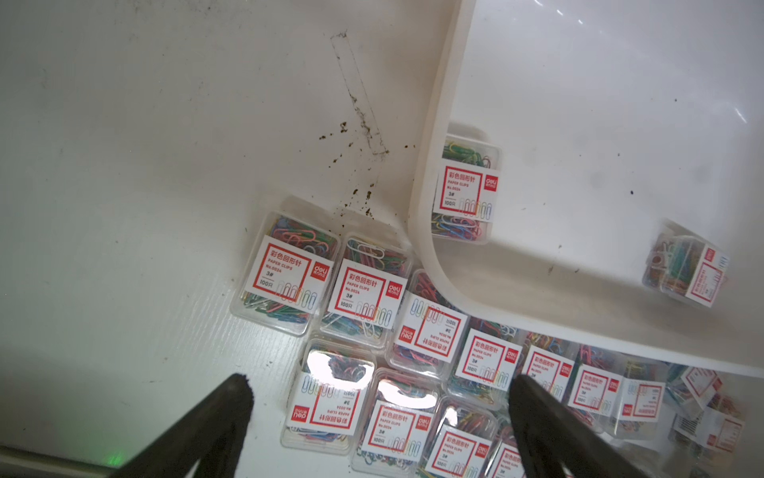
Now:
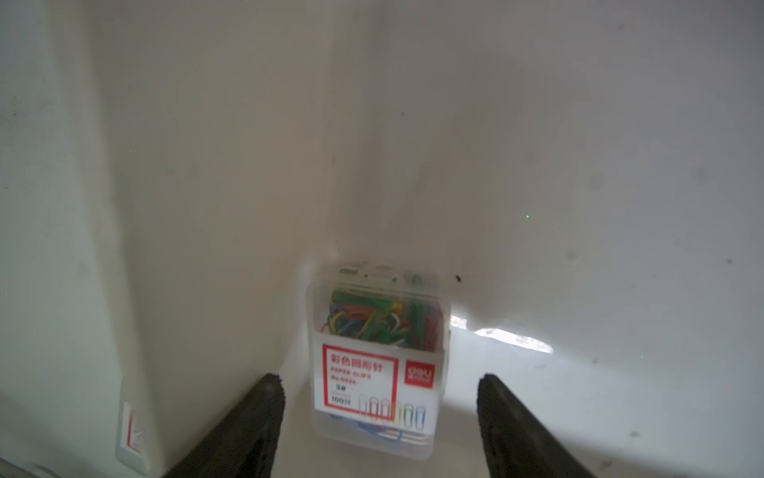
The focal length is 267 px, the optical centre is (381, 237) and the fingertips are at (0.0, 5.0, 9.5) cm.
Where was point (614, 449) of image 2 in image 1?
[553, 258]
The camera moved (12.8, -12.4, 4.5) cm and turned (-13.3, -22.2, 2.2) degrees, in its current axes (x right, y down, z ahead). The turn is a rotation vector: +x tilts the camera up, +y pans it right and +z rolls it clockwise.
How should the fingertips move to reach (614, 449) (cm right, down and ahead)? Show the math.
In image 1: (553, 258)
Lens distortion: small
Without the rotation = (553, 258) rotated by (13.3, 22.2, -2.2) degrees = (767, 177)
Parallax in y = 177 - 449 = -272 px
Pixels from centre = 177 - 237 = -60 px
Depth = (focal length * move down - pixels from centre * move ahead) / parallax = (267 * (-12.4) - (-60) * 4.5) / (-272) = (-3310.8 - (-270)) / (-272) = -3040.8 / (-272) = 11.2 cm
Right of the camera ~ 9.8 cm
Down from the camera ~ 8.3 cm
Offset = (right, down, depth) - fingertips = (9.8, 8.3, 11.2) - (0.0, 5.0, 9.5) = (9.8, 3.3, 1.7) cm
Between the fingers? no
